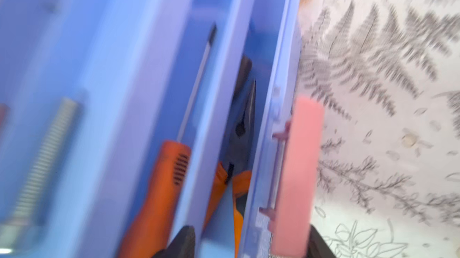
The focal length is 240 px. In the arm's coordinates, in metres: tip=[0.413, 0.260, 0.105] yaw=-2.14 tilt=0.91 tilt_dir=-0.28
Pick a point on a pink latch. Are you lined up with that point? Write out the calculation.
Pink latch: at (289, 215)
Going straight down, the gripper lands at: (259, 235)
Gap right in the image ≈ 0.022 m
Gap up in the image ≈ 0.009 m
Image right, in the arm's axes = (cos(yaw), sin(yaw)) = (cos(-2.14), sin(-2.14)) = (-0.539, -0.842)
Image up, in the arm's axes = (-sin(yaw), cos(yaw)) = (0.842, -0.539)
Move = gap right × image right + gap up × image up = 0.022 × (-0.539, -0.842) + 0.009 × (0.842, -0.539) = (-0.004, -0.023) m
Goal = tip + move = (0.413, 0.260) + (-0.004, -0.023) = (0.409, 0.237) m
Length of the move = √((-0.004)² + (-0.023)²) = 0.023 m
Lined up (within 0.02 m)? 0.023 ≥ 0.02, so no
